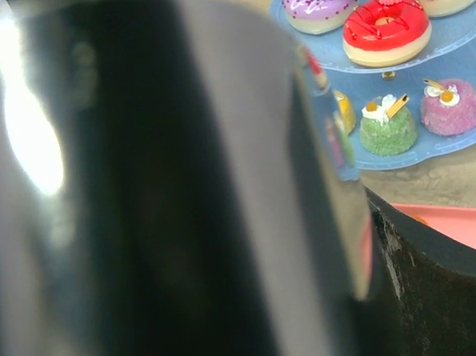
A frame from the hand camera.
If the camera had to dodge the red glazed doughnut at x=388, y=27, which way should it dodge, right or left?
left
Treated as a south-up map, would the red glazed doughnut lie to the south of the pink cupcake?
yes
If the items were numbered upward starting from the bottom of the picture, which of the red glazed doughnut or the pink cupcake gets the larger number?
the red glazed doughnut
